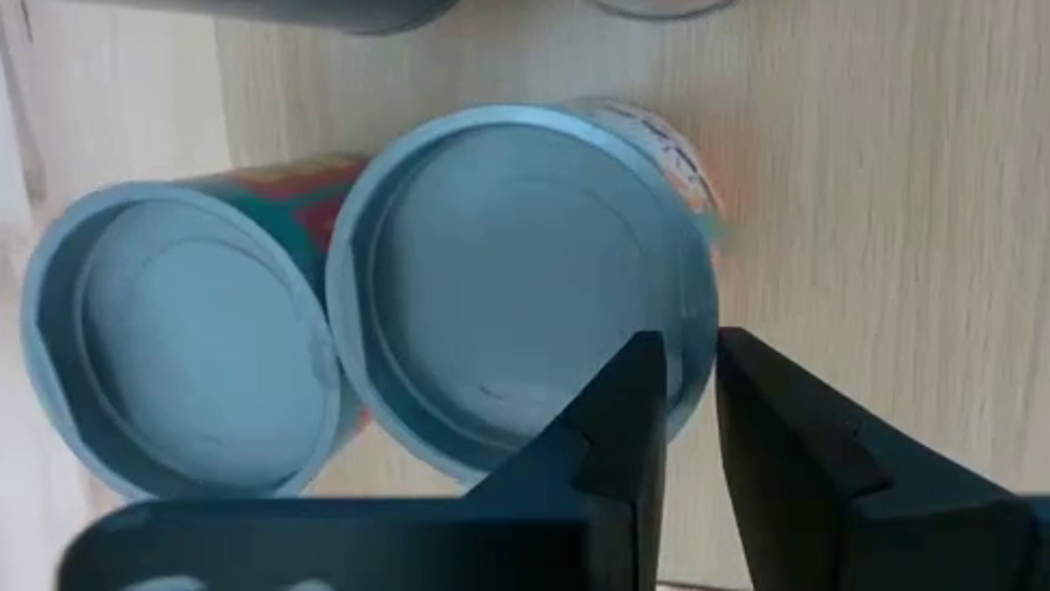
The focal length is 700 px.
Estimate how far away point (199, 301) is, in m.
0.130
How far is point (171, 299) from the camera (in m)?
0.131
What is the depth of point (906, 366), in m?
0.204
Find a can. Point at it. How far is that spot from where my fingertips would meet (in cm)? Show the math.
Where the fingertips would meet: pixel (686, 361), depth ≈ 11.0 cm
Can: pixel (201, 405), depth ≈ 13.5 cm
Ahead = object depth - fingertip depth = 13.5 - 11.0 = 2.5 cm
Right of the fingertips ≈ -9.2 cm
Down from the fingertips ≈ 1.3 cm
Total distance = sqrt(ahead^2 + right^2 + down^2) = sqrt(2.5^2 + (-9.2)^2 + 1.3^2) = 9.6 cm
